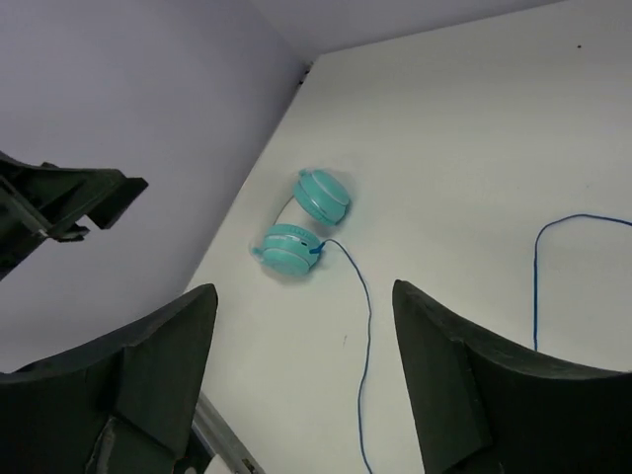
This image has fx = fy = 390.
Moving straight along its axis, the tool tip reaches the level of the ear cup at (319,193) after 12.0 in.
